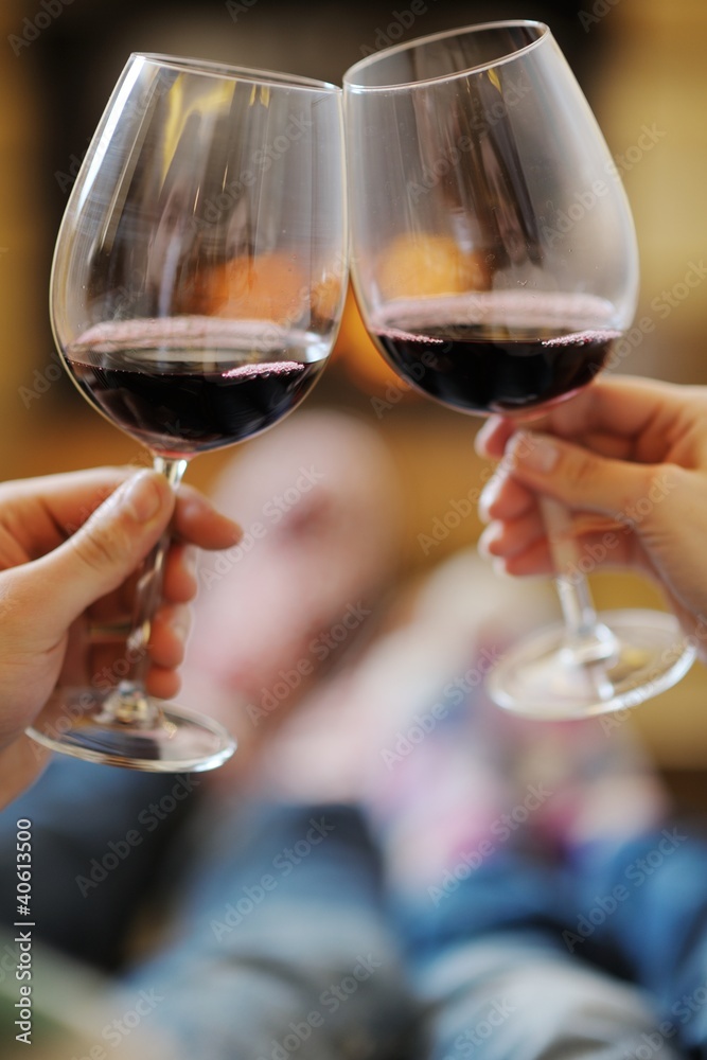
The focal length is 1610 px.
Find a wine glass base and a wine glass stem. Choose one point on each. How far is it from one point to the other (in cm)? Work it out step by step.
Wine glass base: pixel (131, 741), depth ≈ 53.2 cm
Wine glass stem: pixel (142, 619), depth ≈ 54.7 cm
Offset across the image ≈ 4.0 cm
Depth offset = 54.7 - 53.2 = 1.5 cm
Straight-line distance = √(offset across the image² + depth offset²) = √(4.0² + 1.5²) = 4.3 cm
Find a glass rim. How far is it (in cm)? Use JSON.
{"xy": [234, 71], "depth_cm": 47.6}
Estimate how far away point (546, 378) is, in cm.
53.3
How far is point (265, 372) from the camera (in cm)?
49.0
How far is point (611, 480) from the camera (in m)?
0.560
